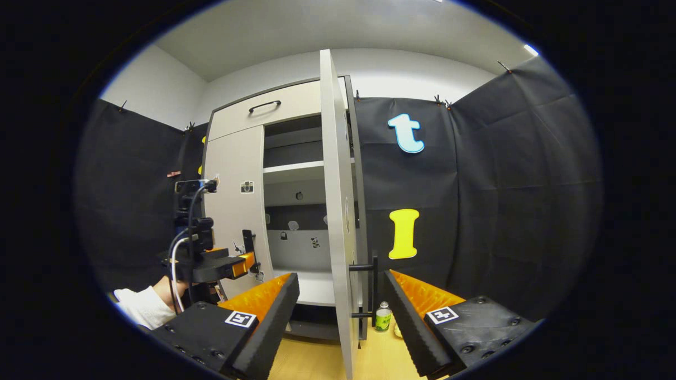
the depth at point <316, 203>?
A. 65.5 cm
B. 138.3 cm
A

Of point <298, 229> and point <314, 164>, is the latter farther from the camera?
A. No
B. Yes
A

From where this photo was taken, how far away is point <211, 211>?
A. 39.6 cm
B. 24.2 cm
A

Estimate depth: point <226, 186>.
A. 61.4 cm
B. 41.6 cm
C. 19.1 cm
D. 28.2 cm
B

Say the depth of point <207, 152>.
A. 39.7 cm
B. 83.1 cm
A

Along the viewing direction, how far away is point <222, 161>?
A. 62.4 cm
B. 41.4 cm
B

